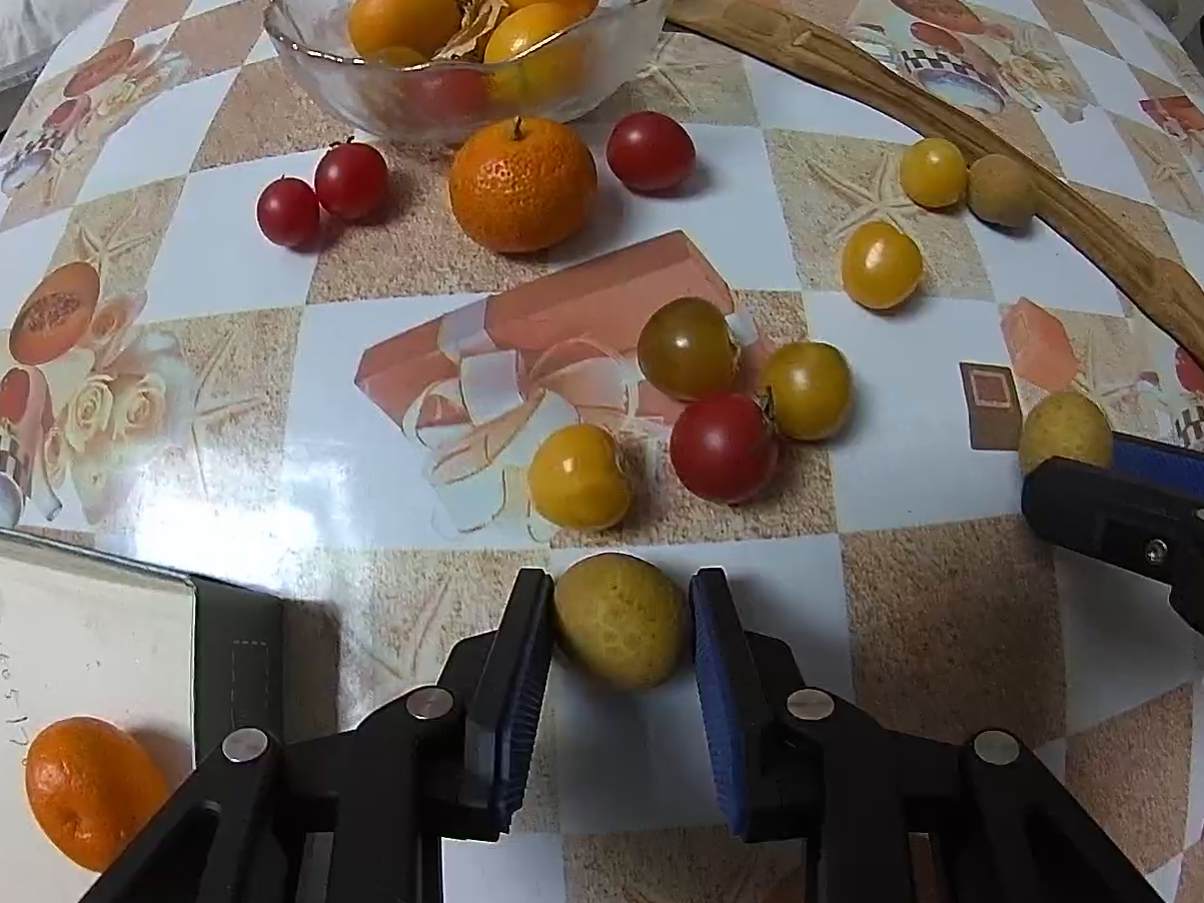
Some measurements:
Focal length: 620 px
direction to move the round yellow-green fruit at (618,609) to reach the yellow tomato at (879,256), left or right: right
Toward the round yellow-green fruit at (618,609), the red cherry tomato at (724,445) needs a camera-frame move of 0.8 inches to the left, 1.1 inches down and 0.6 inches back.
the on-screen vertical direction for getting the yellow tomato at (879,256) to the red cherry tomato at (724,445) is down
